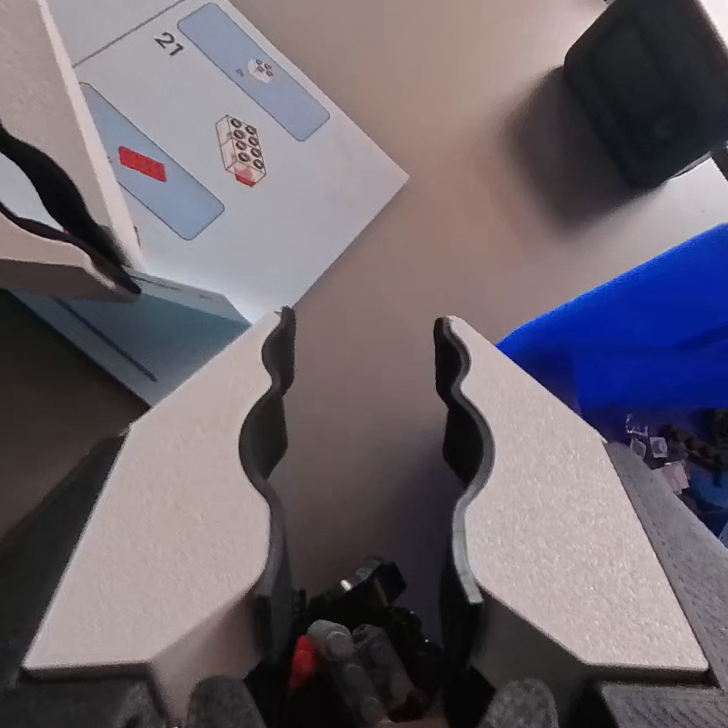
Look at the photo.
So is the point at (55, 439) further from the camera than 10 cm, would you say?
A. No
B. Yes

B

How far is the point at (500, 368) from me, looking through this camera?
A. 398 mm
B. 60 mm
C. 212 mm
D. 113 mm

D

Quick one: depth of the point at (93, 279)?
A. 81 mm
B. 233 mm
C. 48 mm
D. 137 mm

D

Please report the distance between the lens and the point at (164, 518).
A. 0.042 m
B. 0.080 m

B

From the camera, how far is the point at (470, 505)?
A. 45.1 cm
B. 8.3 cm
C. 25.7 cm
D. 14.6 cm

B

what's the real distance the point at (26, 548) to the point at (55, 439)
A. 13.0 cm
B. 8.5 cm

B

